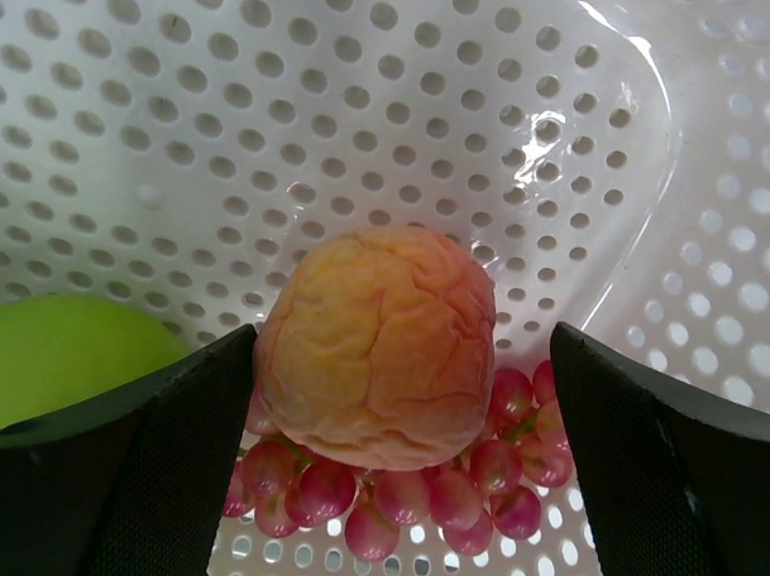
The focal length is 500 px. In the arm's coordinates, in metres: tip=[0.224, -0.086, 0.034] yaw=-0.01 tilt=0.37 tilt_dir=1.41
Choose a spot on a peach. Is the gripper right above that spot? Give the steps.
Peach: pixel (374, 354)
Spot straight below the gripper: (402, 335)
Offset right in the picture ~ -0.007 m
Offset up in the picture ~ 0.023 m (measured in the arm's xy plane; from this camera angle, the point appears below the landing spot)
Picture right, in the arm's axes = (cos(yaw), sin(yaw)) = (cos(-0.01), sin(-0.01)) = (1.000, -0.010)
Picture up, in the arm's axes = (-sin(yaw), cos(yaw)) = (0.010, 1.000)
Move = offset right * picture right + offset up * picture up = -0.007 * (1.000, -0.010) + 0.023 * (0.010, 1.000) = (-0.007, 0.023) m
Target = tip + move = (0.224, -0.086) + (-0.007, 0.023) = (0.217, -0.063) m
Length of the move = sqrt((-0.007)**2 + 0.023**2) = 0.024 m
Lined up (within 0.02 m)? 0.024 >= 0.02, so no
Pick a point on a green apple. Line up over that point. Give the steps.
Green apple: pixel (71, 348)
Spot straight below the gripper: (402, 335)
Offset right in the picture ~ -0.085 m
Offset up in the picture ~ 0.012 m (measured in the arm's xy plane; from this camera angle, the point appears below the landing spot)
Picture right, in the arm's axes = (cos(yaw), sin(yaw)) = (cos(-0.01), sin(-0.01)) = (1.000, -0.010)
Picture up, in the arm's axes = (-sin(yaw), cos(yaw)) = (0.010, 1.000)
Move = offset right * picture right + offset up * picture up = -0.085 * (1.000, -0.010) + 0.012 * (0.010, 1.000) = (-0.085, 0.013) m
Target = tip + move = (0.224, -0.086) + (-0.085, 0.013) = (0.139, -0.073) m
Length of the move = sqrt((-0.085)**2 + 0.013**2) = 0.086 m
Lined up to begin with (within 0.02 m)? 0.086 >= 0.02, so no
